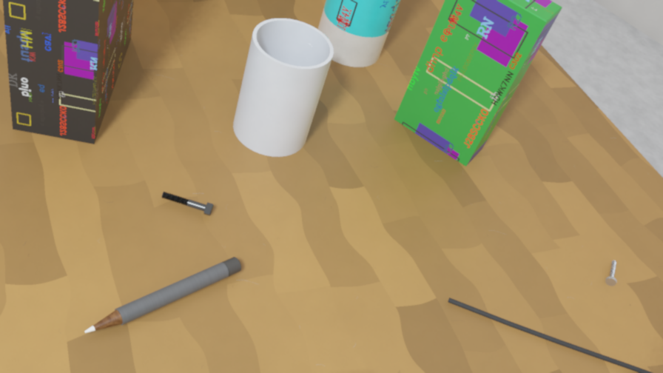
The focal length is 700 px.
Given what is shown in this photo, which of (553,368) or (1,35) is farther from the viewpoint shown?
(1,35)

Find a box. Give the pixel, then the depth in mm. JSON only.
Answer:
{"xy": [473, 70], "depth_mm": 651}

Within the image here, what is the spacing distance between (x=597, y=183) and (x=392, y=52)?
0.270 m

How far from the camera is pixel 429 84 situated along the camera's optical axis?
0.686 meters

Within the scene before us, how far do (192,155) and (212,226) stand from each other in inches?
3.18

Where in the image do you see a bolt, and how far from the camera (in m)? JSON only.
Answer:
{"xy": [611, 277], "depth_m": 0.641}

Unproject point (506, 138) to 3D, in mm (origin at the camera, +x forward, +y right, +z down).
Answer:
(762, 189, -52)

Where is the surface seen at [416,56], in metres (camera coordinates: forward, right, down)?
(0.827, 0.100, -0.152)

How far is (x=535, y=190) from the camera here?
0.713 m

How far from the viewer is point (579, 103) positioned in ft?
2.788

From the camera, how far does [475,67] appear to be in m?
0.648

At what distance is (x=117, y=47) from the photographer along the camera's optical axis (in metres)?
0.629

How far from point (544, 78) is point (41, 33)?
591 mm

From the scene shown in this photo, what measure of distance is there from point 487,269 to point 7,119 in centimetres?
43.1

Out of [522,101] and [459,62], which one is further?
[522,101]

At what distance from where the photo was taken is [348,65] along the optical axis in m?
0.777

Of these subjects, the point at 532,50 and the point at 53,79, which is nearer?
the point at 53,79

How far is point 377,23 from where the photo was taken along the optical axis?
2.437ft

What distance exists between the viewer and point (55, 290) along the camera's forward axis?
19.56 inches

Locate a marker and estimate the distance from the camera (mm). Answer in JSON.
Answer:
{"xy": [169, 294], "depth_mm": 505}
